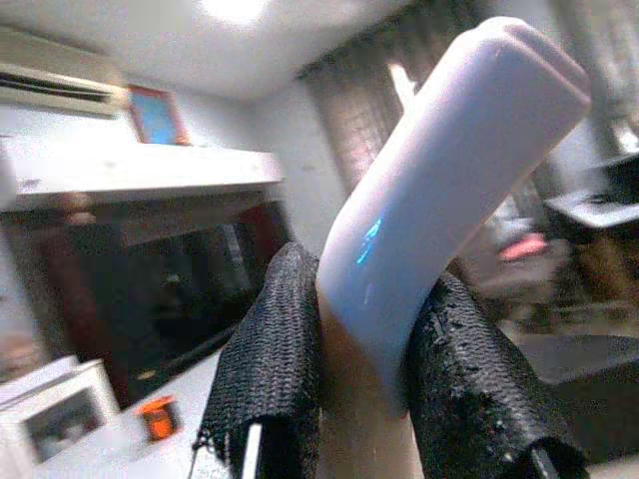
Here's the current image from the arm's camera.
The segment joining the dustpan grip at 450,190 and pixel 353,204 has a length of 1.8cm.
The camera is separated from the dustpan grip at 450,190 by 6.9cm.
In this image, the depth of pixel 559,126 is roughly 6.9cm.
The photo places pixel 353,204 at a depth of 7.8cm.
